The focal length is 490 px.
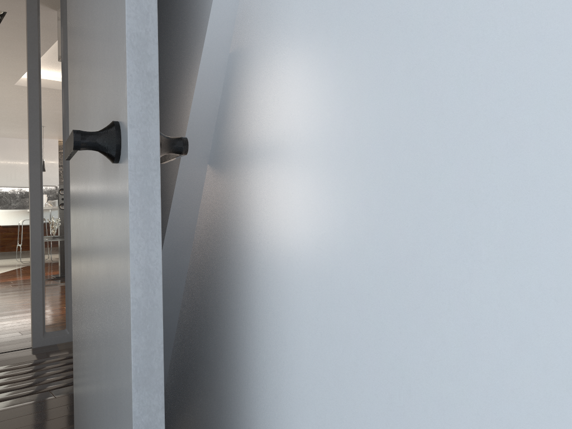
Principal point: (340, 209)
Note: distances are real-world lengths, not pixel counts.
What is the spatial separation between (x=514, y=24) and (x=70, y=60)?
1372 mm

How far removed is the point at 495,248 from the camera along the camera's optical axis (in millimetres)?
358

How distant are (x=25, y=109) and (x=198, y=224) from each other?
26.7ft

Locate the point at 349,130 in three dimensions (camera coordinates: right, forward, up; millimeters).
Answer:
(11, 517, 83)

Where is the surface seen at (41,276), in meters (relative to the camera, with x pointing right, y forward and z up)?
(-1.97, 3.24, -0.44)

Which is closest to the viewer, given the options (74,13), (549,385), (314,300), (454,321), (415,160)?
(549,385)

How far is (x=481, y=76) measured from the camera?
367mm

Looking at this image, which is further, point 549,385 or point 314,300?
point 314,300

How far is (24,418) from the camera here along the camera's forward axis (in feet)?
6.86

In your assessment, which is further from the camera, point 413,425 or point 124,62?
point 124,62

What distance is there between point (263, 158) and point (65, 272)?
10.6ft

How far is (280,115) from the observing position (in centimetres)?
66

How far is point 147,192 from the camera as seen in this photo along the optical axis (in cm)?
65

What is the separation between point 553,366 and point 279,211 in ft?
1.39

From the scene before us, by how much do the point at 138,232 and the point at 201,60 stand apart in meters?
0.32

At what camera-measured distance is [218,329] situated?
35.1 inches

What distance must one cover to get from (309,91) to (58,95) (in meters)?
3.39

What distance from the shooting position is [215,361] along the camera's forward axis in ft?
2.98

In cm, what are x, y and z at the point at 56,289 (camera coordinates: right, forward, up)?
(-192, 331, -54)

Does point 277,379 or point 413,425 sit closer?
point 413,425

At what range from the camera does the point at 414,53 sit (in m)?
0.43

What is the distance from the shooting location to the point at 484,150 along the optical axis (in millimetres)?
366

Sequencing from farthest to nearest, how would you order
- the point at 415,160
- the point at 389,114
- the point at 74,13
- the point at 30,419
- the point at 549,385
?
1. the point at 30,419
2. the point at 74,13
3. the point at 389,114
4. the point at 415,160
5. the point at 549,385
